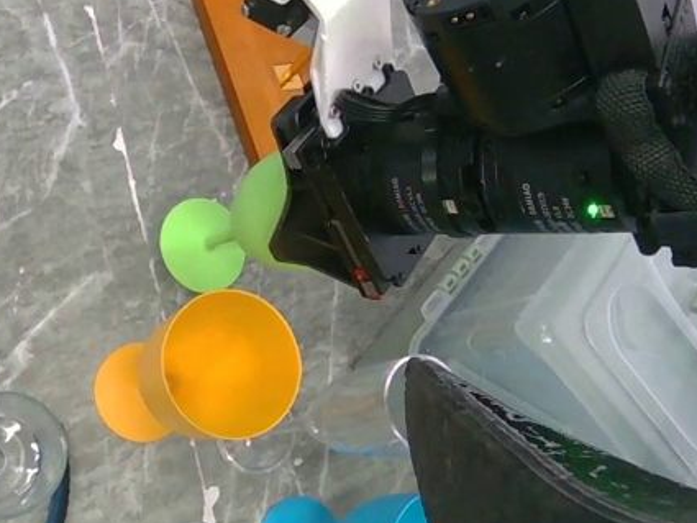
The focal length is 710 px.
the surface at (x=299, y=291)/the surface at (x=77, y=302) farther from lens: the surface at (x=299, y=291)
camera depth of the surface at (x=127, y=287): 20.8 in
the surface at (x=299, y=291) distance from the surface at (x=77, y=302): 7.6 in
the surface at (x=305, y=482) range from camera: 22.4 in
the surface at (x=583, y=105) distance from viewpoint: 9.4 in
